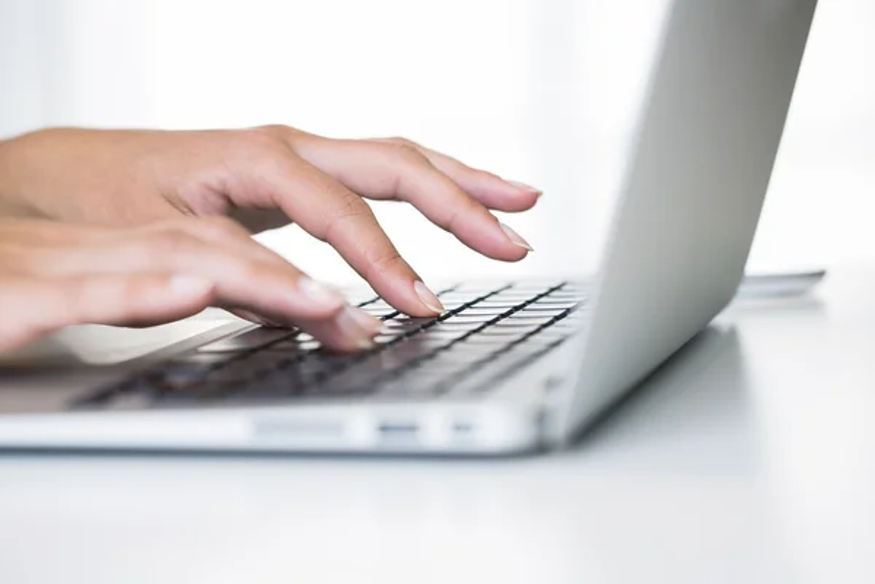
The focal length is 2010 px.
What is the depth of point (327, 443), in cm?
48.1
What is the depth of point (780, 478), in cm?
45.6
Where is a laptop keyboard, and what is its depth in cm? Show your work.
Pixel: (382, 370)
Edges: (72, 405), (579, 313)
Size in pixels = sqrt((579 - 72)^2 + (405 - 313)^2) = 515 px
Real size: about 14.0 cm
Distance = focal length * real size / size in pixels = 2010 * 14.0 / 515 = 54.6 cm
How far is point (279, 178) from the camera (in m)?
0.708
